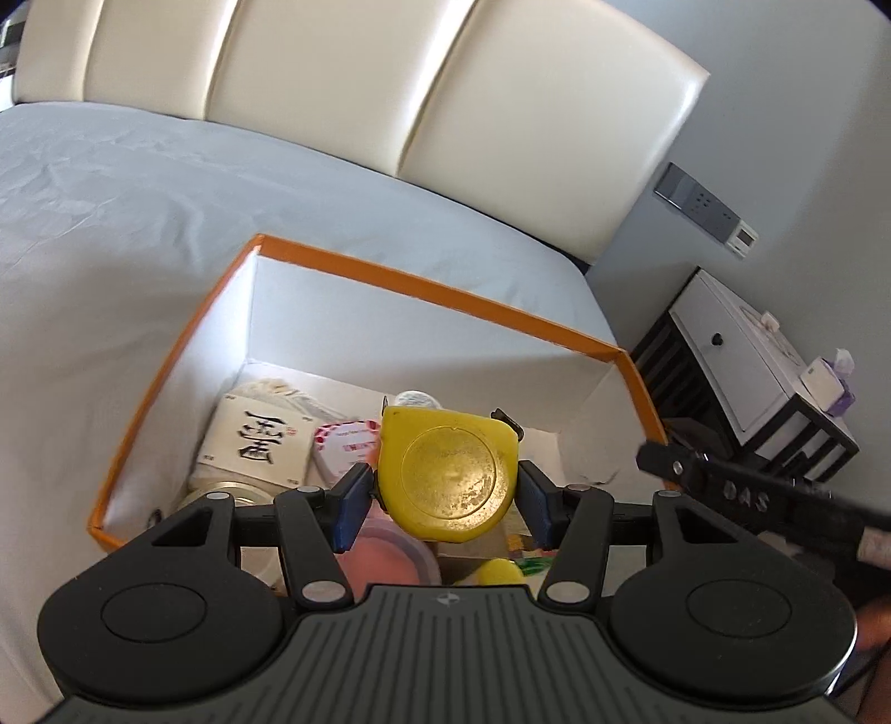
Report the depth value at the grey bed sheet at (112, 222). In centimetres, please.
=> About 36.4 cm.
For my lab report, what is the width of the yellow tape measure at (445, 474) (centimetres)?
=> Probably around 4.7 cm.
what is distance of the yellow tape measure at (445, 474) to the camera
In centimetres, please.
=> 13.2 cm.
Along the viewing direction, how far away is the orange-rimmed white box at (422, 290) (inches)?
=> Close to 11.1 in.
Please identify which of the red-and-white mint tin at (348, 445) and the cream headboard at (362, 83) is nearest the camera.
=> The red-and-white mint tin is nearer the lens.
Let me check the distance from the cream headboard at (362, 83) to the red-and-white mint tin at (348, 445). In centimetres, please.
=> Roughly 71.4 cm.
